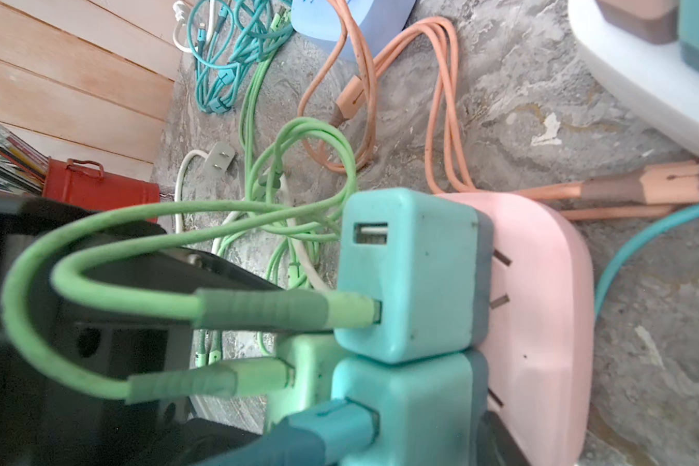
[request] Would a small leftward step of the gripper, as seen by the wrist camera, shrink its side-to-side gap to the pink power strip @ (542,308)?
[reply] no
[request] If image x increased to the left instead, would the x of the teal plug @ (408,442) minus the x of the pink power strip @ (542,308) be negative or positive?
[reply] positive
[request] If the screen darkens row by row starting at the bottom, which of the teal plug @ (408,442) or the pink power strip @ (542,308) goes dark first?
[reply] the teal plug
